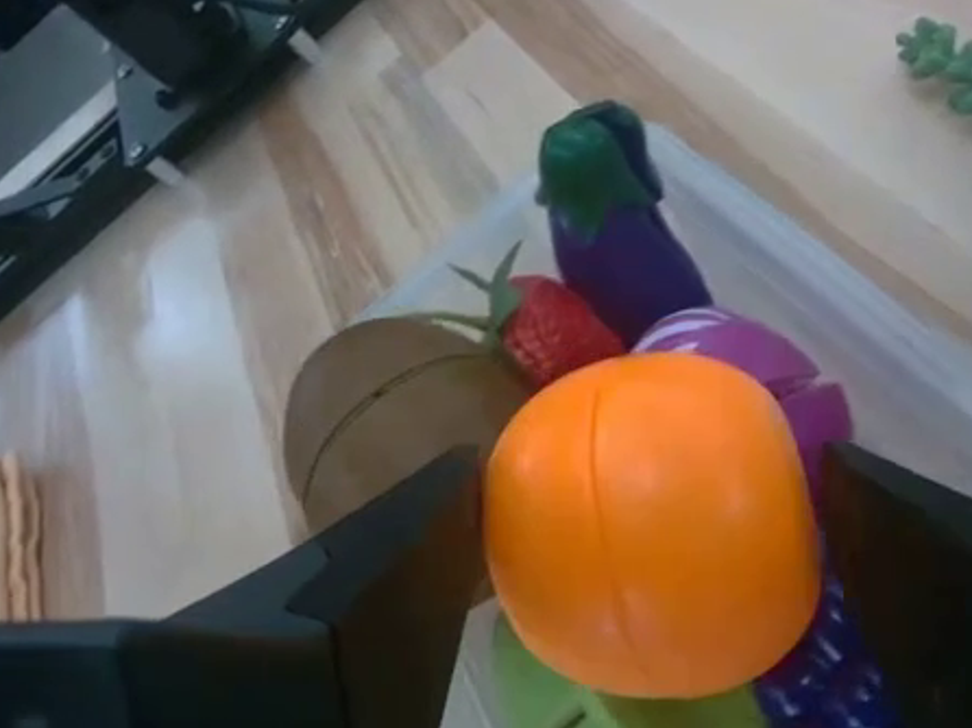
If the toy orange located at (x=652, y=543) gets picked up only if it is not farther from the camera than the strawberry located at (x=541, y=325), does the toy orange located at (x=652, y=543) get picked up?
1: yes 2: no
1
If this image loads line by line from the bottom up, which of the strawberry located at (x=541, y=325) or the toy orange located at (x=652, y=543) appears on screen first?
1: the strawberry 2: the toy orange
2
